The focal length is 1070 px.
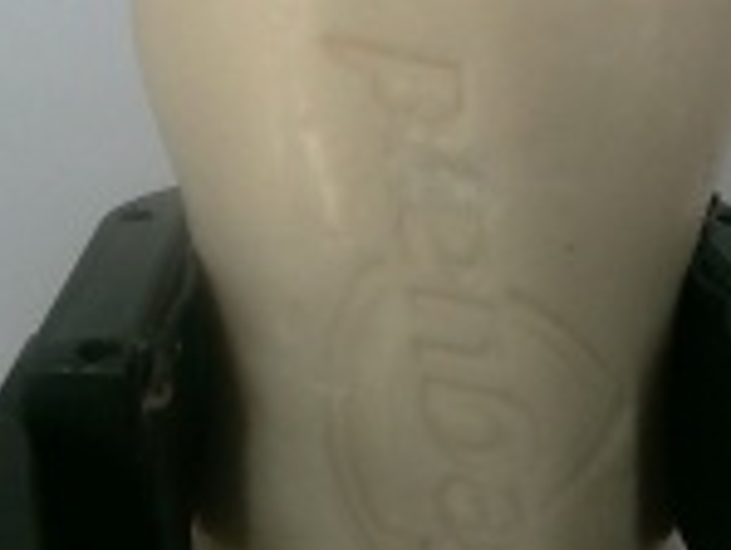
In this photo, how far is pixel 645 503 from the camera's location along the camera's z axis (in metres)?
0.08

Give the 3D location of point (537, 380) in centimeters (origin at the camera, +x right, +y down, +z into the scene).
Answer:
(1.1, 0.7, 7.2)

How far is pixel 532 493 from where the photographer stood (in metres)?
0.07

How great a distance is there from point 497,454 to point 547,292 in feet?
0.04

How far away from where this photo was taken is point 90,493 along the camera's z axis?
0.07 metres

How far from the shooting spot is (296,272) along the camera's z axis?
0.232ft

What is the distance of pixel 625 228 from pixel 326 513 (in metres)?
0.03

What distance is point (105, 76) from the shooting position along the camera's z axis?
0.658 ft

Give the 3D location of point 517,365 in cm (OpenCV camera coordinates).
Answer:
(1.0, 0.6, 7.2)

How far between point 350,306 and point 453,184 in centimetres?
1.1

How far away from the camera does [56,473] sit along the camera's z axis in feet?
0.23

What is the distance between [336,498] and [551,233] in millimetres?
24

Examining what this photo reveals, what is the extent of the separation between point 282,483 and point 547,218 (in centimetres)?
2.7

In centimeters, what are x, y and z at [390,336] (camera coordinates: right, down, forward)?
(0.2, 0.4, 7.1)

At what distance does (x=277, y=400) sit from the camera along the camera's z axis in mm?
75

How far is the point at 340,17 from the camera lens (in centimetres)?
6.4

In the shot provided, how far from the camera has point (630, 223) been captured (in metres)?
0.07

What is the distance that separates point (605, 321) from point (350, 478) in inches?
0.81
